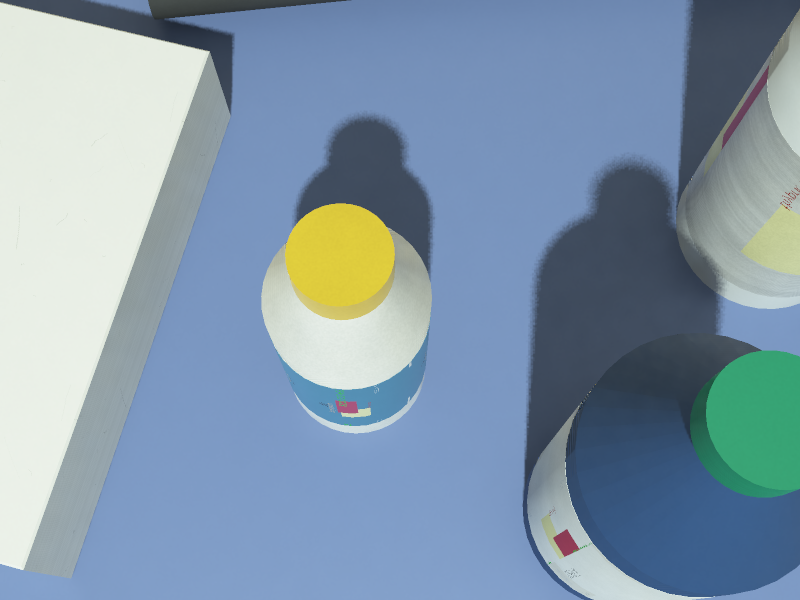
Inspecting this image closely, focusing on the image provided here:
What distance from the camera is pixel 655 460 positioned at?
0.251 m

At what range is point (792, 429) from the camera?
22.3 centimetres

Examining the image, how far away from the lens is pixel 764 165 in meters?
0.334

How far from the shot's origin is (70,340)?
1.172 ft

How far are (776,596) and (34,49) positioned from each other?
33.7 centimetres

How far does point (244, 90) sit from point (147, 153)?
0.262 feet

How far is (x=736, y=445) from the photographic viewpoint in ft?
0.729

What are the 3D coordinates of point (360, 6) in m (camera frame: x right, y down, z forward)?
(-0.017, -0.127, 0.457)

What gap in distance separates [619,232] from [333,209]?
0.171 metres

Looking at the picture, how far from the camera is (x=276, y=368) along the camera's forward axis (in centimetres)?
40.9

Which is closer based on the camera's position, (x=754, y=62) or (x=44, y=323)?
(x=44, y=323)

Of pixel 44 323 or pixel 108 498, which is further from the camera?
pixel 108 498

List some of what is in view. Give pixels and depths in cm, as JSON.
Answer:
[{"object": "bottle", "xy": [349, 318], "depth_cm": 29.6}]

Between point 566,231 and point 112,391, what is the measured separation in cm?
18.7

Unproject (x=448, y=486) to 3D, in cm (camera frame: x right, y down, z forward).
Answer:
(1.8, 7.0, 39.5)

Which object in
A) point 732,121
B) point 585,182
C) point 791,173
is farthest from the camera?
point 585,182

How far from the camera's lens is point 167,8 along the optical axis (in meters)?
0.439

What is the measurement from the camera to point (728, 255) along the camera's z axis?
0.388 metres
